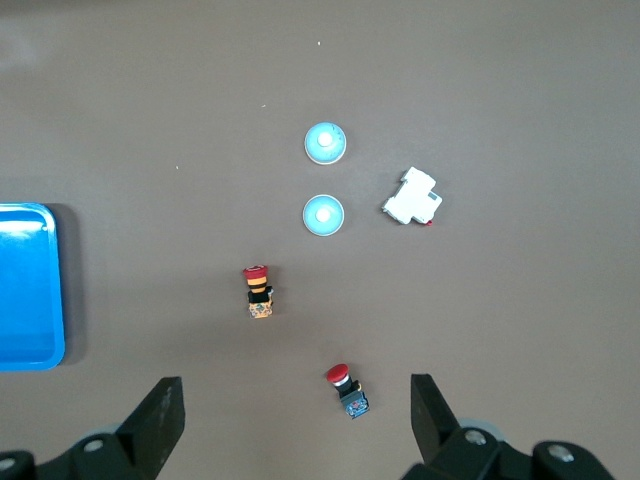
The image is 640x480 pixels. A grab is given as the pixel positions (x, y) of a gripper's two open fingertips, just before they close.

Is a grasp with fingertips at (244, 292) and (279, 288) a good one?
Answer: Yes

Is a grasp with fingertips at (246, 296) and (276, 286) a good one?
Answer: Yes

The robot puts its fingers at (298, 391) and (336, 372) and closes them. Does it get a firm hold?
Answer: No

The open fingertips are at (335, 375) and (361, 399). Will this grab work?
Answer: No

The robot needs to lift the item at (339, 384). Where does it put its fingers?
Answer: [[333, 396], [364, 378]]

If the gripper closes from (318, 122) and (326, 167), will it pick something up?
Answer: Yes

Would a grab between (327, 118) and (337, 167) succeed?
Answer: Yes

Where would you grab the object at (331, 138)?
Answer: [[299, 146], [351, 142]]

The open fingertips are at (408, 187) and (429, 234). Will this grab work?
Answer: No

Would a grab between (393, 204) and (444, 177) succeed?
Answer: No

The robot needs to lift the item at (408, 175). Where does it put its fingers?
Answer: [[391, 185], [437, 219]]

